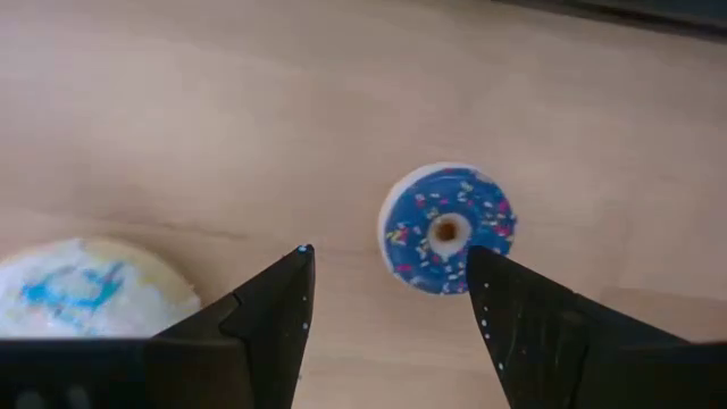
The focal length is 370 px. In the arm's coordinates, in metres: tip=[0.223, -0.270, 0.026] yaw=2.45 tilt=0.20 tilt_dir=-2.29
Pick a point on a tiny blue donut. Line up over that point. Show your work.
Tiny blue donut: pixel (445, 214)
Going straight down, the gripper lands at: (391, 247)
Error right in the image ≈ 0.019 m
Error up in the image ≈ 0.012 m
Image right, in the arm's axes = (cos(yaw), sin(yaw)) = (cos(2.45), sin(2.45)) = (-0.770, 0.638)
Image up, in the arm's axes = (-sin(yaw), cos(yaw)) = (-0.638, -0.770)
Move = error right × image right + error up × image up = 0.019 × (-0.770, 0.638) + 0.012 × (-0.638, -0.770) = (-0.022, 0.003) m
Target = tip + move = (0.223, -0.270) + (-0.022, 0.003) = (0.201, -0.267) m
Length of the move = √((-0.022)² + 0.003²) = 0.022 m
Lined up before the move (within 0.02 m)? 0.022 ≥ 0.02, so no
